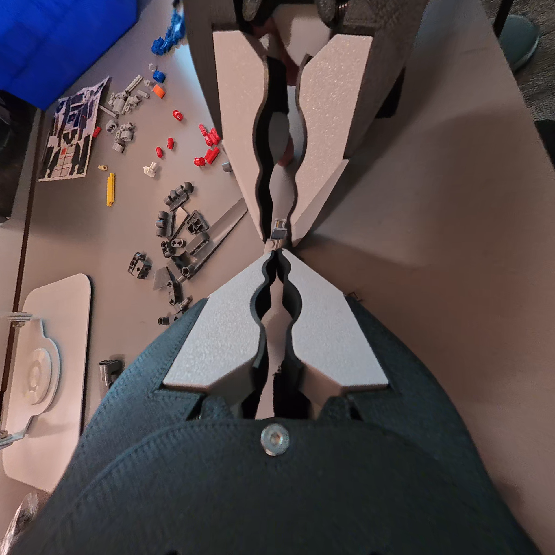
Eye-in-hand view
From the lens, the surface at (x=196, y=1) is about 0.09 m away.
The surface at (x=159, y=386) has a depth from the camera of 0.06 m.
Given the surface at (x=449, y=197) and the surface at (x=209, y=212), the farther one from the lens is the surface at (x=209, y=212).
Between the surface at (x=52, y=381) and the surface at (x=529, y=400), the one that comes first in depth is the surface at (x=529, y=400).
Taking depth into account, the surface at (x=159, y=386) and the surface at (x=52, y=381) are 0.31 m apart.
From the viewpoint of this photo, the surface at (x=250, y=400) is 0.16 m away.
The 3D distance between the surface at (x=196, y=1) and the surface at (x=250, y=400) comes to 0.21 m.
